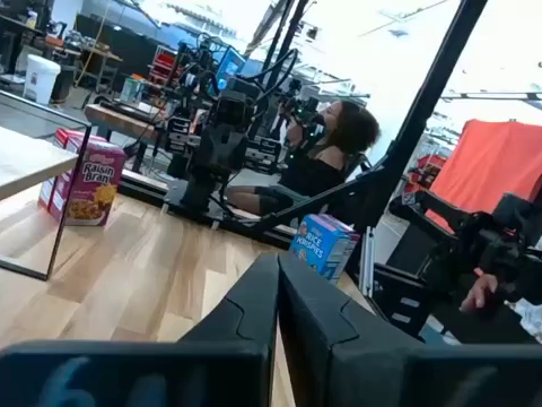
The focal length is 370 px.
In the comparison between the spot at pixel column 1, row 66 and the spot at pixel column 268, row 293, the closer to the camera is the spot at pixel column 268, row 293.
In the comparison between the spot at pixel column 128, row 267 and the spot at pixel column 477, row 149, the closer to the camera is the spot at pixel column 128, row 267.
In the comparison between the spot at pixel column 78, row 44 and the spot at pixel column 277, row 279, the closer to the camera is the spot at pixel column 277, row 279.
The distance between the lens and the spot at pixel column 355, row 87 is 4.71 m.
From the spot at pixel column 128, row 267 to the spot at pixel column 477, row 149 it is 3.35 m.
